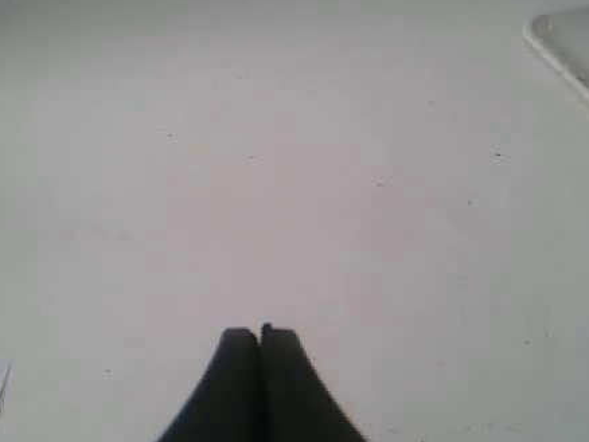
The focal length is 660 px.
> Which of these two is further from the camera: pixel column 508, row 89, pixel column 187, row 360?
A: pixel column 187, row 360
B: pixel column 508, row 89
B
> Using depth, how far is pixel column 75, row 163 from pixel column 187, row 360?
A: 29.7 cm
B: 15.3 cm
B
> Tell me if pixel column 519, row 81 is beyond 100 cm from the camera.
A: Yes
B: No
B
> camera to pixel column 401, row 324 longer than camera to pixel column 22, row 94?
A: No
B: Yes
A
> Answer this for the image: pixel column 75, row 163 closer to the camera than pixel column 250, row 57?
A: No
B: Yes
B
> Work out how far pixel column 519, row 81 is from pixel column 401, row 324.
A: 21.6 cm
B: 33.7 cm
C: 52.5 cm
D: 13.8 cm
A
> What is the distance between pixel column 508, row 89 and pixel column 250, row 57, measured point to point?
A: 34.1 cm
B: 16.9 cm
B
